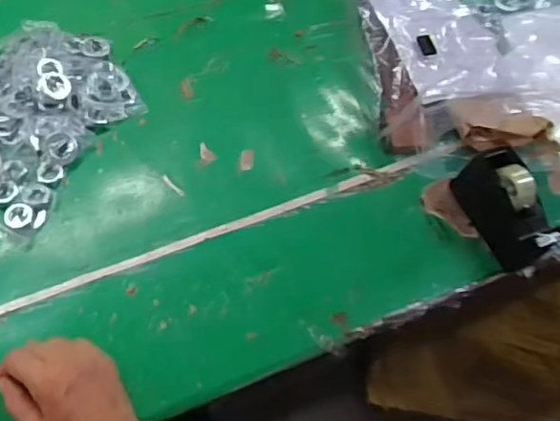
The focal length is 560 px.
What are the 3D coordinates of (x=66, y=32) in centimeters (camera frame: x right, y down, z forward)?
(-26.9, -22.5, 68.1)

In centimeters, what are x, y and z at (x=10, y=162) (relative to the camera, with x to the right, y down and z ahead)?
(-29.5, -5.3, 58.5)

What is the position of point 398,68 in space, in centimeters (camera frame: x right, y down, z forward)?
(13.4, -16.4, 67.2)

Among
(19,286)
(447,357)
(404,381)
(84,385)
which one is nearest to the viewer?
(84,385)

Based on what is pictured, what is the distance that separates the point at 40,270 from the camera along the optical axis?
21.35 inches

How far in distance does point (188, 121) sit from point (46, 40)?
209mm

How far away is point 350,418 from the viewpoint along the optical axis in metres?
1.10

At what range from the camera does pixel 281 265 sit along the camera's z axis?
572mm

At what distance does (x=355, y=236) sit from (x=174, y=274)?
7.68 inches

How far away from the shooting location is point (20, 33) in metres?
0.67

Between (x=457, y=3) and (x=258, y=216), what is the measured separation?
1.210ft

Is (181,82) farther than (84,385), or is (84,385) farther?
(181,82)

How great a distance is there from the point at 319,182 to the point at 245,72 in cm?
17.0

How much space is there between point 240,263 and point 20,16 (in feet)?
1.44

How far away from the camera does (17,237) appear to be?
55.3cm

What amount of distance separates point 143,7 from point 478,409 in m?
0.79

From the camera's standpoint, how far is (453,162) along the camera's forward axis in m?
0.64

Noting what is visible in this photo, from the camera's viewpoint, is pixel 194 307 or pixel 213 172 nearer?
pixel 194 307

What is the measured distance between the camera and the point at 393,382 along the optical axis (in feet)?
3.52

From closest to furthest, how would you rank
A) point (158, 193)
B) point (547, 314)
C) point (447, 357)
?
1. point (158, 193)
2. point (547, 314)
3. point (447, 357)

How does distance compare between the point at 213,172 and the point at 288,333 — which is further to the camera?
the point at 213,172

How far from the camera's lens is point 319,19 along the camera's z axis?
739 millimetres

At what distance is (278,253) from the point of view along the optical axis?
0.58 m
